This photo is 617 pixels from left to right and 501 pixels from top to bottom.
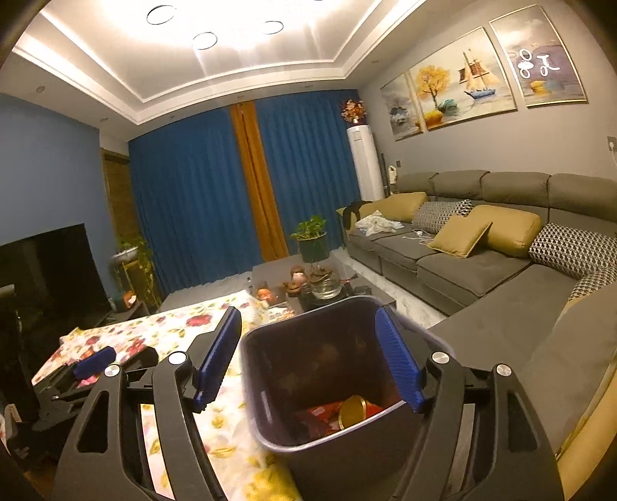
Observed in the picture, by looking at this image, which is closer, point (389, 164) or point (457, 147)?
point (457, 147)

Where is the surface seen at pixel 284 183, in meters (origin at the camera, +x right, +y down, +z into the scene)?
(-0.319, -0.948, 3.169)

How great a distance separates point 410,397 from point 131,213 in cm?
357.5

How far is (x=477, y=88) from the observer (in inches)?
49.55

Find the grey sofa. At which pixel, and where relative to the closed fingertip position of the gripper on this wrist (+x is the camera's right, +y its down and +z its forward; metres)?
[482,270], offset (0.972, 0.063, 0.934)

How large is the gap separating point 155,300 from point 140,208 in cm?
150.3

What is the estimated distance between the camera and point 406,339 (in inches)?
3.41

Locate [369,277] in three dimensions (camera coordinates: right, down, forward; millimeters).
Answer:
(599, 242, 2240)

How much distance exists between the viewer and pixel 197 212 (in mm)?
2988

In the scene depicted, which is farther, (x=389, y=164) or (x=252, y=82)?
(x=389, y=164)

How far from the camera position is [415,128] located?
2298mm

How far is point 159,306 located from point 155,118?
92.93 inches

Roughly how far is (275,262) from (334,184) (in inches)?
69.42

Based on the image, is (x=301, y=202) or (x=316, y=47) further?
(x=301, y=202)

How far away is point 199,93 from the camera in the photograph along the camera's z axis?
2297mm

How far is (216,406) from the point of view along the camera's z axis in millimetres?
262

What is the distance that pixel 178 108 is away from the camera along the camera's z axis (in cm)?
228.7

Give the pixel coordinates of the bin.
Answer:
[270,385]

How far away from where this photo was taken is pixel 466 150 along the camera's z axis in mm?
1706
